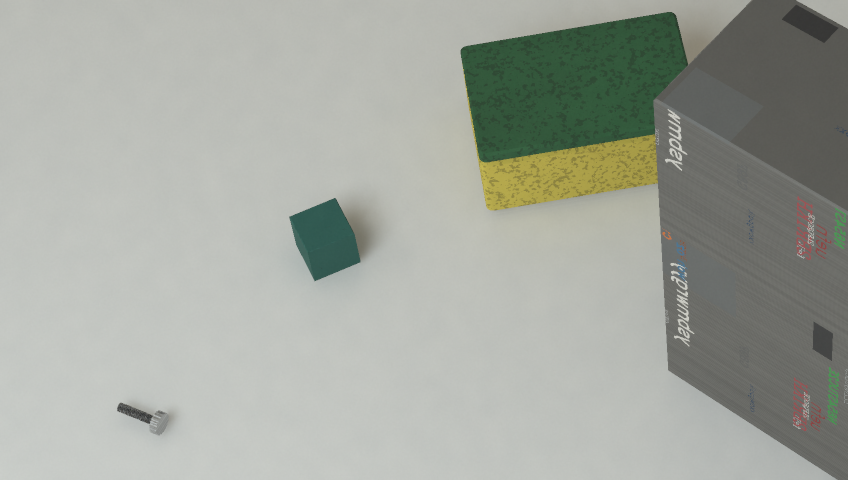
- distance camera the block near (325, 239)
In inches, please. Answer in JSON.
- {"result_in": 41.8}
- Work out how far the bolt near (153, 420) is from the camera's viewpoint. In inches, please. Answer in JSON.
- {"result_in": 40.7}
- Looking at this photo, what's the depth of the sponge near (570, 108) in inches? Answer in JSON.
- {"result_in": 41.9}
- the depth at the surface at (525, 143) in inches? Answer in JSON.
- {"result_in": 41.5}
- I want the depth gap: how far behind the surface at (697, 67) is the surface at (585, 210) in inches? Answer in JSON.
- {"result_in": 7.3}
